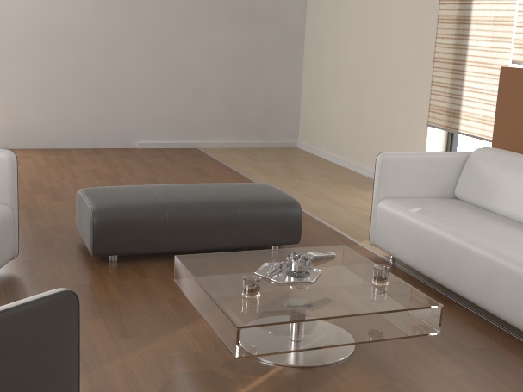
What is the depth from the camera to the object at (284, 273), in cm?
343.4
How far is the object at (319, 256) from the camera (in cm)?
370.3
